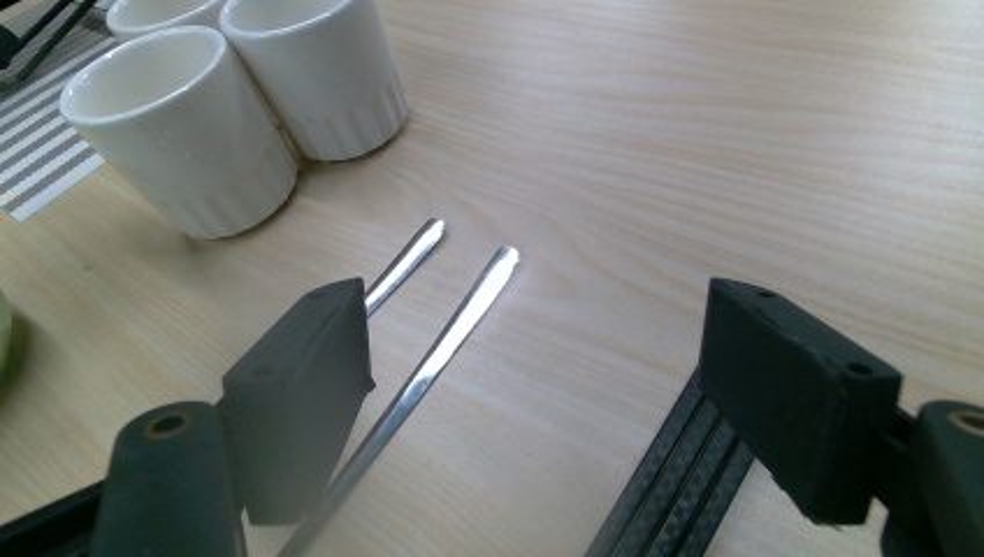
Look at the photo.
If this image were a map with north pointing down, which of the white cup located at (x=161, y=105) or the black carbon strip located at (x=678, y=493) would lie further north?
the black carbon strip
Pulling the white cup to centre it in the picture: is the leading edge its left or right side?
right
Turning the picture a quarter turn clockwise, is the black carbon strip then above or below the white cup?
below
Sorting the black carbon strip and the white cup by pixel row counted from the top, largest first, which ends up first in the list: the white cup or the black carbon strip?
the black carbon strip
